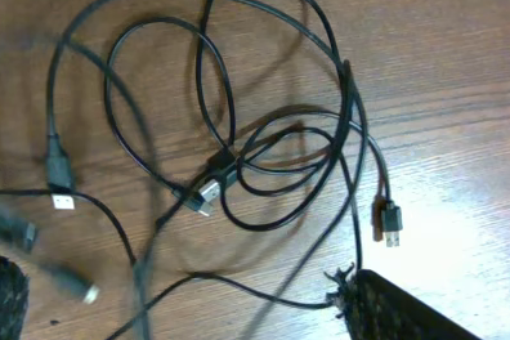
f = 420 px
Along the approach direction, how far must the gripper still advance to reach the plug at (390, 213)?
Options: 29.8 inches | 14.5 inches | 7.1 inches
7.1 inches

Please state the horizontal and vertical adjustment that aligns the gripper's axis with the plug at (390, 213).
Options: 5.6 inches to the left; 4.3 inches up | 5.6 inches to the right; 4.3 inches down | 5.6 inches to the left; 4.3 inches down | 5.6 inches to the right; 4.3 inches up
5.6 inches to the right; 4.3 inches down

